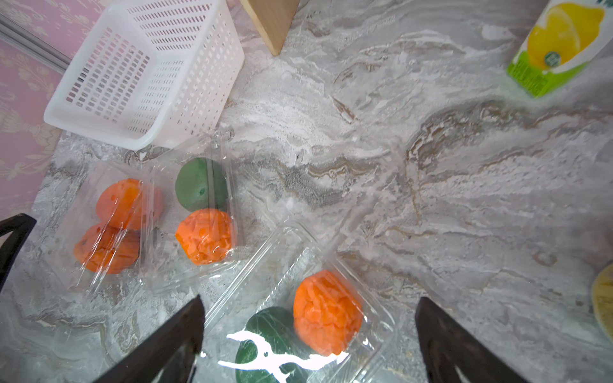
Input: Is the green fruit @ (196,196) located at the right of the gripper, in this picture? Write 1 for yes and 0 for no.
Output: 0
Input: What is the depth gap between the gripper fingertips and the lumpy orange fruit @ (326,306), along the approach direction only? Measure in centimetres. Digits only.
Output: 6.2
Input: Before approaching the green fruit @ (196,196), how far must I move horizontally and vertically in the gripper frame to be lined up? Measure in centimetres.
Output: 14.2 left, 4.3 down
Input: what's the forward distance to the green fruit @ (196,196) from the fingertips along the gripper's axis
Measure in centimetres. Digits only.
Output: 17.7
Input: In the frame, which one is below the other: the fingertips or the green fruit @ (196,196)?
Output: the fingertips
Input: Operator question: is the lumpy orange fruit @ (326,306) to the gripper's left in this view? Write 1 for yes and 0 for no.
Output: 0
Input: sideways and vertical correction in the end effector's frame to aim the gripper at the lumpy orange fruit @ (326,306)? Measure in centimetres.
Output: 1.6 right, 8.1 down
